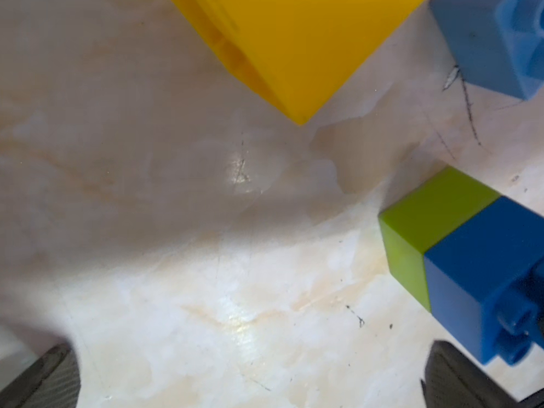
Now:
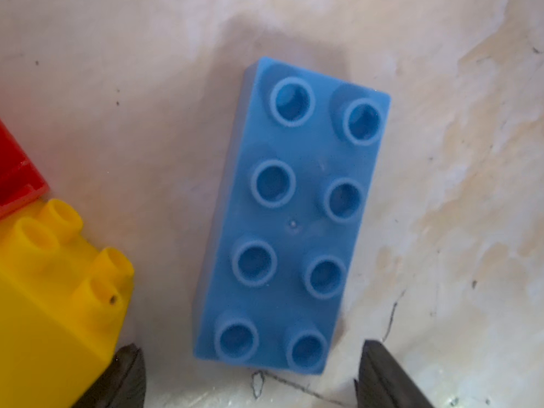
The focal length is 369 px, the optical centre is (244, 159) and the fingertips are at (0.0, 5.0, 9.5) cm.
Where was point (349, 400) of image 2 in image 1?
[484, 139]
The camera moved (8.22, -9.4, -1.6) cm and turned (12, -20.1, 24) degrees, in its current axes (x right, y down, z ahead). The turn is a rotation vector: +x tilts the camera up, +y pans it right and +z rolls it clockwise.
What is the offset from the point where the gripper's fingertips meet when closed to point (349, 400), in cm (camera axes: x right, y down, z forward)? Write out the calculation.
Match in image 1: (484, 139)
Lens distortion: small
Corrected for the turn = (484, 139) rotated by (-12, 20.1, -24) degrees = (694, 59)
Disparity in x = 694 - 349 = 345 px
Pixels from centre = 694 - 244 = 450 px
Depth = (focal length * move right - pixels from centre * move ahead) / disparity = (369 * 8.22 - 450 * (-1.6)) / 345 = (3033.18 - (-720)) / 345 = 3753.18 / 345 = 10.9 cm
Right of the camera: about 3.1 cm
Down from the camera: about 6.7 cm
From the fingertips = (right, down, depth) - fingertips = (3.1, 6.7, 10.9) - (0.0, 5.0, 9.5) = (3.1, 1.7, 1.4) cm
Between the fingers? no
